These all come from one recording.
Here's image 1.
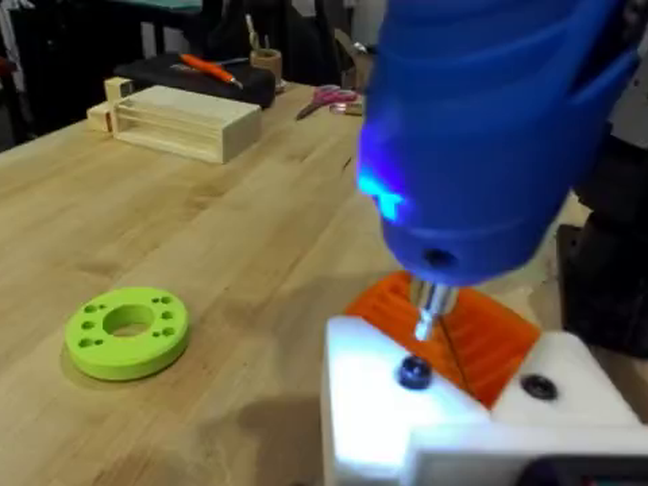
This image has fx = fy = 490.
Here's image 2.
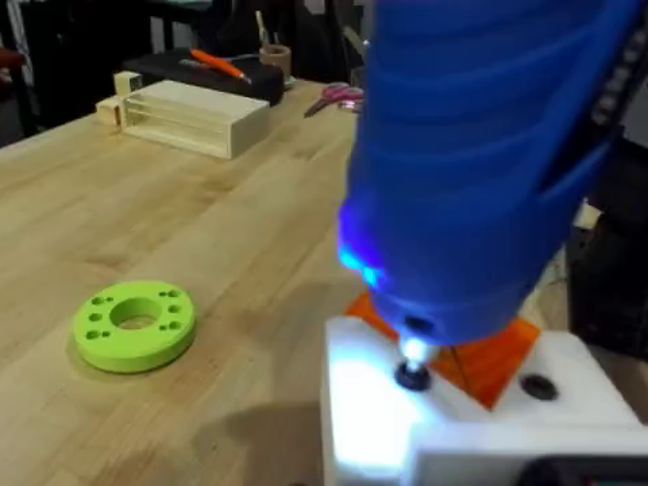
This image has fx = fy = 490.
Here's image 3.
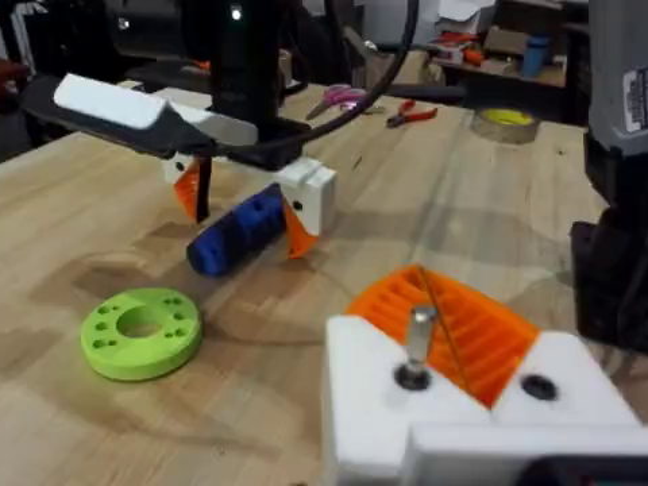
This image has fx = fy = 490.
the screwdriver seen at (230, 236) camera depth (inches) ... 18.1
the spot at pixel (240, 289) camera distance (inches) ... 17.5
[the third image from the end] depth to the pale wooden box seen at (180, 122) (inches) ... 26.5
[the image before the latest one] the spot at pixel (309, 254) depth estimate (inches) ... 19.5
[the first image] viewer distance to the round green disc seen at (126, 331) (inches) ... 15.0
